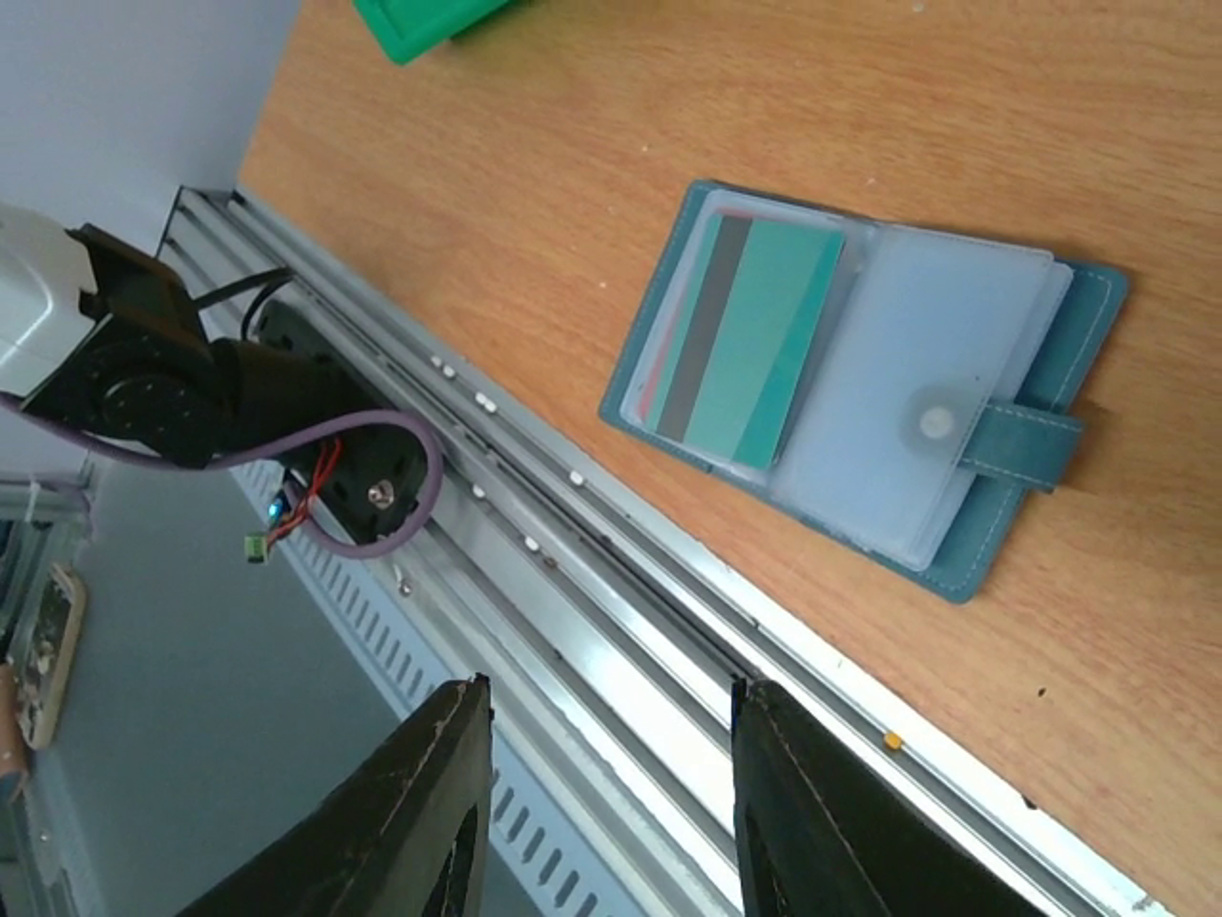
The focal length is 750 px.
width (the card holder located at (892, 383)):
97 mm.
